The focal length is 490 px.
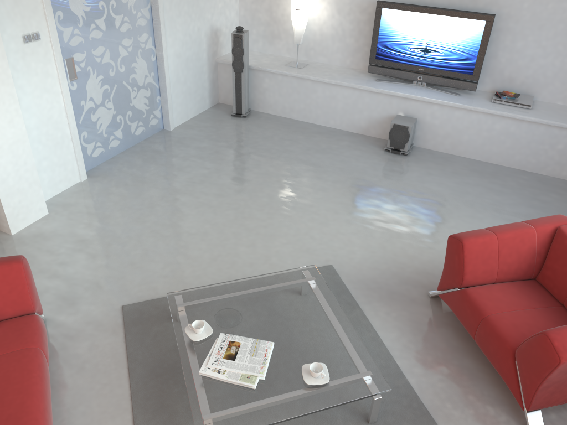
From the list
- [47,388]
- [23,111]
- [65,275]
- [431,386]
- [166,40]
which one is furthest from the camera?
[166,40]

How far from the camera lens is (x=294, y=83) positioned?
6.53 meters

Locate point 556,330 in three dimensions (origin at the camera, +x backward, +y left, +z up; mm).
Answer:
(-2667, -1481, -639)

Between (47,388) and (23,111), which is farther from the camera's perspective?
(23,111)

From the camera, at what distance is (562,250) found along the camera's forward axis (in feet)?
11.0

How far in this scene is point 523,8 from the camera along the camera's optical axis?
18.0ft

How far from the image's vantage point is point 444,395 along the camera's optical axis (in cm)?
309

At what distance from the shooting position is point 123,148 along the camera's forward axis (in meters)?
5.75

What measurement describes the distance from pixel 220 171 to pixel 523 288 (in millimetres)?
3276

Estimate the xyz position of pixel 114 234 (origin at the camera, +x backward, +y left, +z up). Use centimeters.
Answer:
(-439, 151, -20)

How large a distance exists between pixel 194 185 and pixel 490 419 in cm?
347

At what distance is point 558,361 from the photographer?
258 centimetres

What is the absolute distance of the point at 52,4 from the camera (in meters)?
4.40

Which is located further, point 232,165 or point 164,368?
point 232,165

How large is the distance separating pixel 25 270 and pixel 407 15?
4962 millimetres

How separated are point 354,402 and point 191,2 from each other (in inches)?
199

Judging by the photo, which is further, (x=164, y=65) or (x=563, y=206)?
(x=164, y=65)

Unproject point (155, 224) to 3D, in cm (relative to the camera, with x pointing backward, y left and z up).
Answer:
(-454, 119, -12)

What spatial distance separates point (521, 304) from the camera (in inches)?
128

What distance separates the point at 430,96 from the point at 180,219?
131 inches

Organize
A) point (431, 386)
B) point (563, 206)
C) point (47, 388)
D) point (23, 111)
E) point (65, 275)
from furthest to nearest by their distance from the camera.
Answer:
point (563, 206) → point (23, 111) → point (65, 275) → point (431, 386) → point (47, 388)

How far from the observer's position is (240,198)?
196 inches

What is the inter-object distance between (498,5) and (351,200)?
9.45ft
